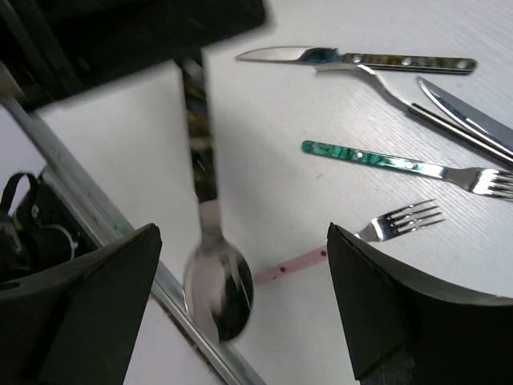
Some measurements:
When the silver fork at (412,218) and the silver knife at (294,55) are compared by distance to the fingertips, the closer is the silver fork.
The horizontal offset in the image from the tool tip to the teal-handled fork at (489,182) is 21.2 centimeters right.
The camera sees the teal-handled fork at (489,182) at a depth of 27.6 centimeters.
